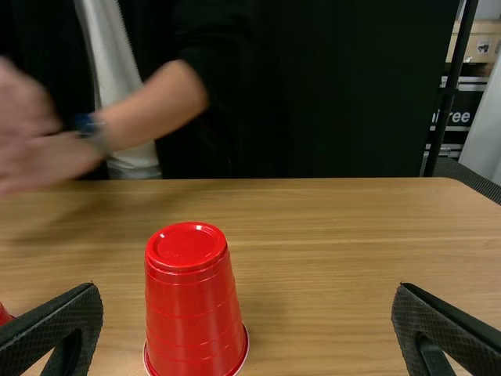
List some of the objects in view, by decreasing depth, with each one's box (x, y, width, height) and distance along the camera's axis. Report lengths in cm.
1. black pole: [424, 0, 54, 177], 72.2 cm
2. wristwatch: [74, 114, 38, 43], 41.4 cm
3. red plastic cup: [144, 222, 105, 154], 21.5 cm

